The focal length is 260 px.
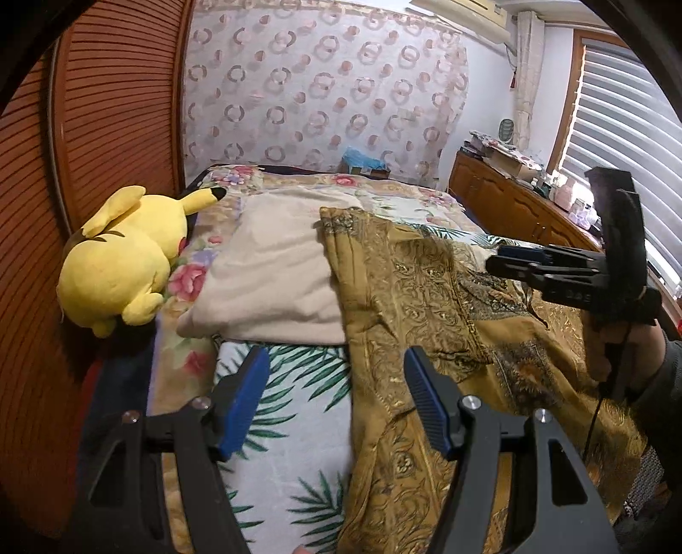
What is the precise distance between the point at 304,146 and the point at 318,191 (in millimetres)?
1785

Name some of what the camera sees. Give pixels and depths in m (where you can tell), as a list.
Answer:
- wooden slatted doors [107, 128]
- gold patterned garment [431, 307]: 0.274 m
- yellow plush toy [124, 260]: 0.355 m
- wooden dresser [512, 205]: 1.521 m
- beige folded cloth [273, 277]: 0.242 m

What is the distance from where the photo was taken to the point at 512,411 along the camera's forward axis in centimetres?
18.4

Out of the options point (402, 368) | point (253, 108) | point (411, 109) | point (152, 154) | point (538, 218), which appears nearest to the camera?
point (402, 368)

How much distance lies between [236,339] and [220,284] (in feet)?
0.18

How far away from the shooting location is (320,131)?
5.978 feet

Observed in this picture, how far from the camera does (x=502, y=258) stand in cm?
19.9

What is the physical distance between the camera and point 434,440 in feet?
0.24

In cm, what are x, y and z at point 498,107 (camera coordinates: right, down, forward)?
(155.9, -170.6, 175.1)

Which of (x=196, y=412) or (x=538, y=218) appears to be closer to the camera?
(x=196, y=412)

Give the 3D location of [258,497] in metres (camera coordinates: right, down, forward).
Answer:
(-0.052, 0.139, 0.121)

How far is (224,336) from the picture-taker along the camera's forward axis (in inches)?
8.27

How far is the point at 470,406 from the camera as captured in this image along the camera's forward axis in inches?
2.73

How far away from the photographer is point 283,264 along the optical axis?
0.26 meters

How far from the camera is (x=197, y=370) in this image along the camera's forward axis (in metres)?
0.42

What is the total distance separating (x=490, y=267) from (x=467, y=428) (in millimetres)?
184

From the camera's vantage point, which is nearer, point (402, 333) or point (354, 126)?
point (402, 333)

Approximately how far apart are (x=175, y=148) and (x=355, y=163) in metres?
1.38
